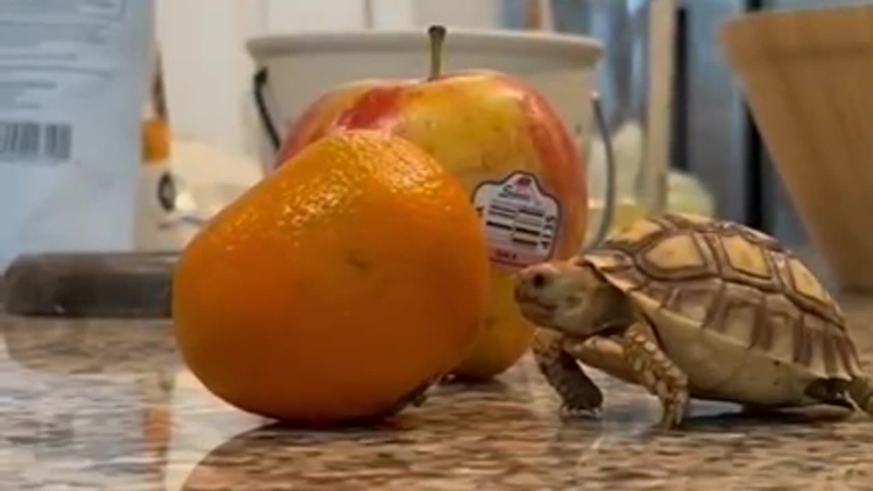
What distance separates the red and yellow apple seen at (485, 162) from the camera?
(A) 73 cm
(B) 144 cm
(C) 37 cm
(A)
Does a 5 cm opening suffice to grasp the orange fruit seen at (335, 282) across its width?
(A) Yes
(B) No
(B)
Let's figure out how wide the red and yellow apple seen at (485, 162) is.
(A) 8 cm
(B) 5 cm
(A)
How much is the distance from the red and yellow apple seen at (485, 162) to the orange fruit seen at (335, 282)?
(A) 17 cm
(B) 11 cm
(B)
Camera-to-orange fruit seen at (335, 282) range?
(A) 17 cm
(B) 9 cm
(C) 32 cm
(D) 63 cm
(D)
